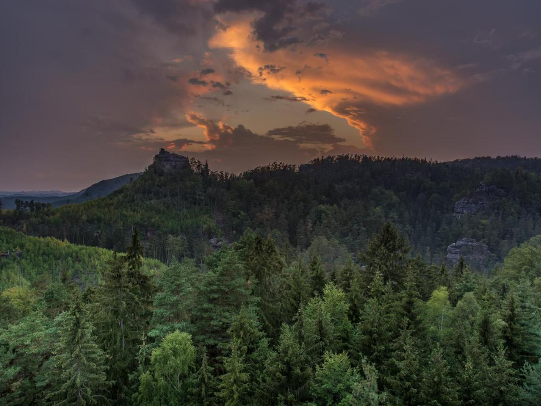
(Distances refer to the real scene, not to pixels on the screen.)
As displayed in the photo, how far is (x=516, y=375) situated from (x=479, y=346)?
13.5 ft

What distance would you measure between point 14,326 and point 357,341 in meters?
31.4

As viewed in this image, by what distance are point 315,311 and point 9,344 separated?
28866 millimetres

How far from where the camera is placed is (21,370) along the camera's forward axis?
1210 inches

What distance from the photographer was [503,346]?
2890 cm

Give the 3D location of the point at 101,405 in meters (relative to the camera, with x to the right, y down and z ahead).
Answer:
(-14.67, 17.64, 28.53)

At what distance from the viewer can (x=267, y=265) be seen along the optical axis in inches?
1580

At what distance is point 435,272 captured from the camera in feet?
195

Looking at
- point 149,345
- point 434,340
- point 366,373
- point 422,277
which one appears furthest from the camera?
point 422,277

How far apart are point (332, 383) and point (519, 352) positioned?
18610mm

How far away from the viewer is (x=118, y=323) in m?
31.8

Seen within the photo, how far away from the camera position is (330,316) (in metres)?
32.4

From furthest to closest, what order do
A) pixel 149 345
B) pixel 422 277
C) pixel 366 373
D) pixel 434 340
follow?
pixel 422 277, pixel 434 340, pixel 149 345, pixel 366 373

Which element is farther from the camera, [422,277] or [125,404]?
[422,277]

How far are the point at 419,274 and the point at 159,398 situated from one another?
140 feet

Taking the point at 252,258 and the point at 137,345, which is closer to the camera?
the point at 137,345

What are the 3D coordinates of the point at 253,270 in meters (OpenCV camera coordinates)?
(-2.07, 8.25, 39.95)

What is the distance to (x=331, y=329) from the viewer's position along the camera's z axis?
2939cm

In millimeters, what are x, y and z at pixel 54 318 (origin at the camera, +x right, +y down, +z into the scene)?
(-27226, 14655, 41460)

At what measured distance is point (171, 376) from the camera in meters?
27.6

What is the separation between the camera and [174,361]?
26.4 meters

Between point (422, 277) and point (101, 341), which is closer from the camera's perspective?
point (101, 341)

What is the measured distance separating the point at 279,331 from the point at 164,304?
13.5m
